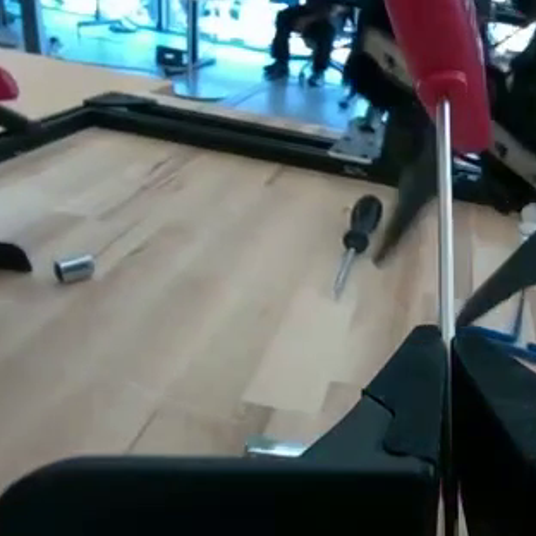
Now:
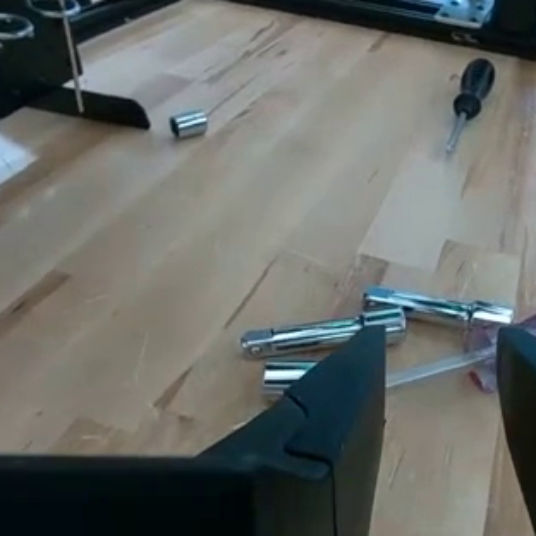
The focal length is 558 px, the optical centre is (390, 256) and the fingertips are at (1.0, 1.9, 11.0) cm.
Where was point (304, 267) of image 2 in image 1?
[186, 418]
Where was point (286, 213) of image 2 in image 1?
[171, 359]
